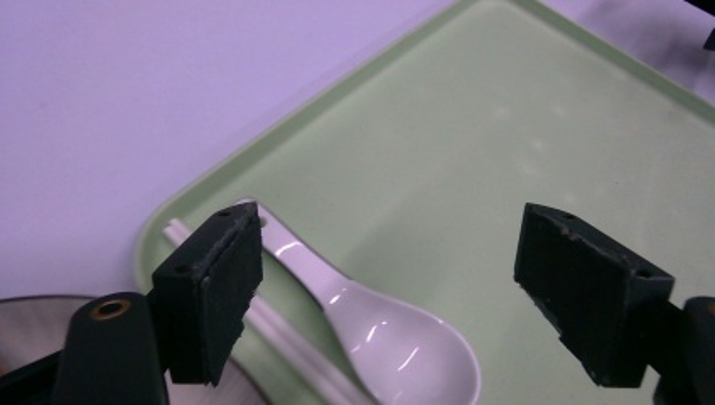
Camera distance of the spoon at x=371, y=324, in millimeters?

165

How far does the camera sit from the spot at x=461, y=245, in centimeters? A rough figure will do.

20

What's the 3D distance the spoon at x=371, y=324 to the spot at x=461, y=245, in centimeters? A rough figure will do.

7

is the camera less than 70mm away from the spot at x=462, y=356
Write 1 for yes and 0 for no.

0

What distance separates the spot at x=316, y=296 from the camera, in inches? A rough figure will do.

7

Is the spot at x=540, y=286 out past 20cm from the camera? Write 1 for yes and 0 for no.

0

